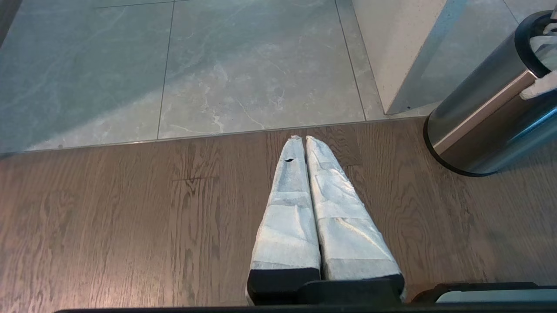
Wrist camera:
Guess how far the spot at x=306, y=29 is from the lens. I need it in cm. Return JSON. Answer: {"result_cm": 99.3}
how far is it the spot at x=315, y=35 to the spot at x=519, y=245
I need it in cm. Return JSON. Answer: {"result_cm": 83.6}
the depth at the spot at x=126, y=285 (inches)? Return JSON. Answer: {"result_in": 25.8}
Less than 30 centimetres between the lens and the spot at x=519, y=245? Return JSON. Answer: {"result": false}
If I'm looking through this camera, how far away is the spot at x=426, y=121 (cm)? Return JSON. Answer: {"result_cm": 80.4}
